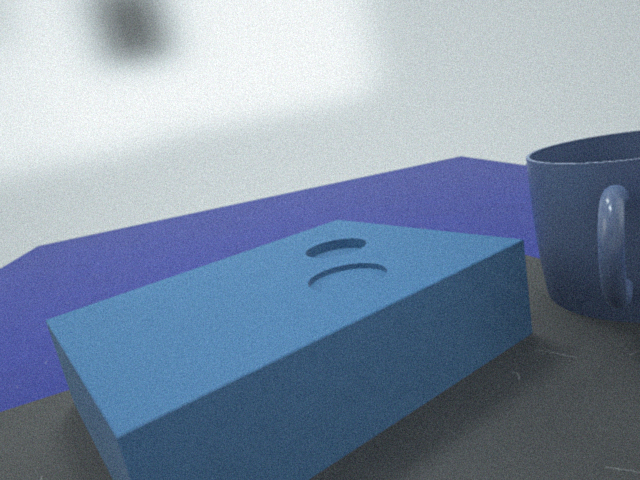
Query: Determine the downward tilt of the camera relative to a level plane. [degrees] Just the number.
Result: 14
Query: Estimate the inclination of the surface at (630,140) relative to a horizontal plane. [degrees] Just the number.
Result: 90
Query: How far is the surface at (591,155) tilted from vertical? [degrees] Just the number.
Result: 1
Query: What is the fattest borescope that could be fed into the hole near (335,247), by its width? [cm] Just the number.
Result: 4
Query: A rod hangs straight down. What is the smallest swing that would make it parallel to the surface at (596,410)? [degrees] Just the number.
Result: 90
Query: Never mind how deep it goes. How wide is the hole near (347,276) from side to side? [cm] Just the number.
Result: 4
